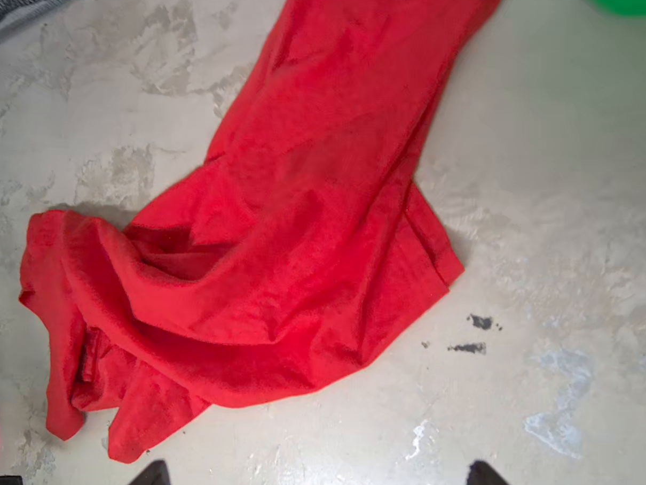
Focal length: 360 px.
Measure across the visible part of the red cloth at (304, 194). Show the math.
Real size ≈ 52.3 cm
Edge pixels: (50, 430), (456, 55)
Apparent size = √((456 - 50)² + (430 - 55)²) = 553 px
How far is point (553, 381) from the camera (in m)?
0.22
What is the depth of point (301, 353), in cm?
28.5
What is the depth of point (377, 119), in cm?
26.0
